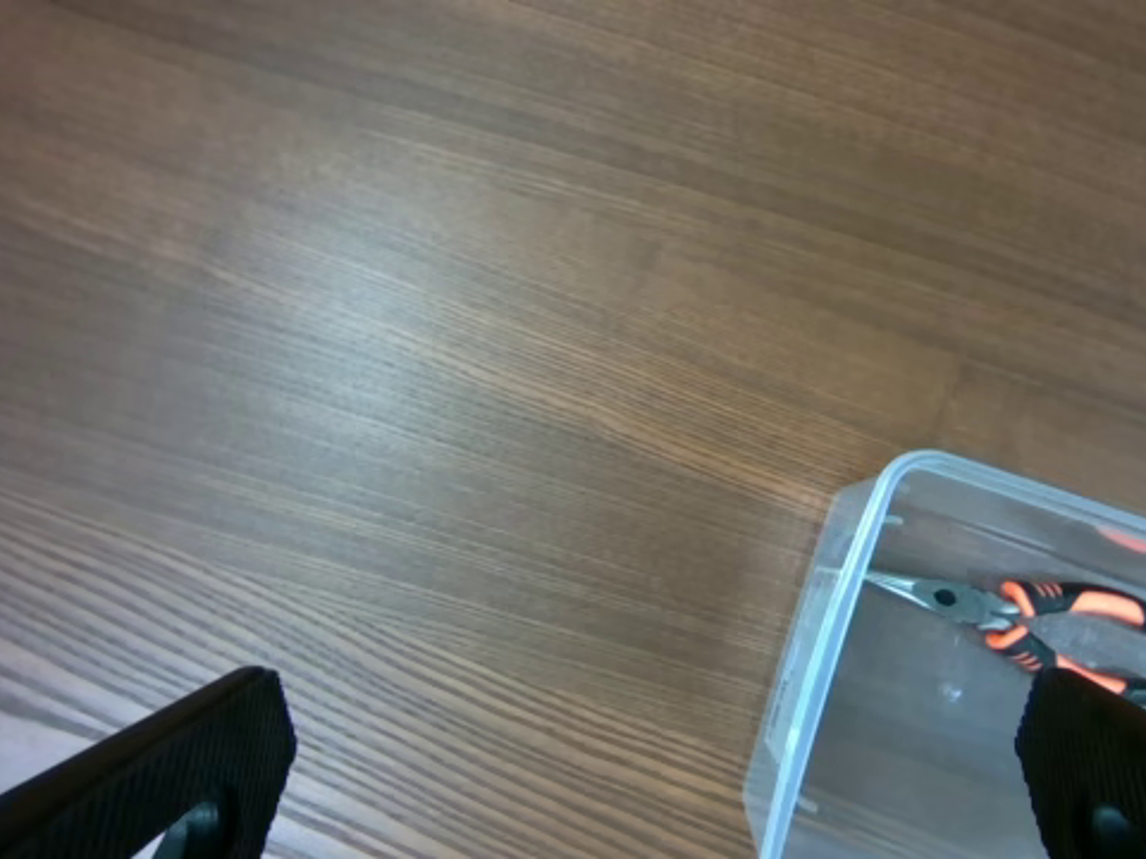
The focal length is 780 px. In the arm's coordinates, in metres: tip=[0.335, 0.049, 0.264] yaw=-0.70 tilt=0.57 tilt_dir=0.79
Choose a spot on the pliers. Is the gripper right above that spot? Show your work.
Pliers: pixel (972, 607)
Going straight down, the gripper lands at: (630, 567)
Error right in the image ≈ 0.167 m
Error up in the image ≈ -0.019 m
Image right, in the arm's axes = (cos(yaw), sin(yaw)) = (cos(-0.70), sin(-0.70)) = (0.765, -0.644)
Image up, in the arm's axes = (-sin(yaw), cos(yaw)) = (0.644, 0.765)
Move = error right * image right + error up * image up = 0.167 * (0.765, -0.644) + (-0.019) * (0.644, 0.765) = (0.116, -0.122) m
Goal = tip + move = (0.335, 0.049) + (0.116, -0.122) = (0.451, -0.073) m
Length of the move = sqrt(0.116^2 + (-0.122)^2) = 0.168 m
Lined up (within 0.02 m)? 0.168 >= 0.02, so no
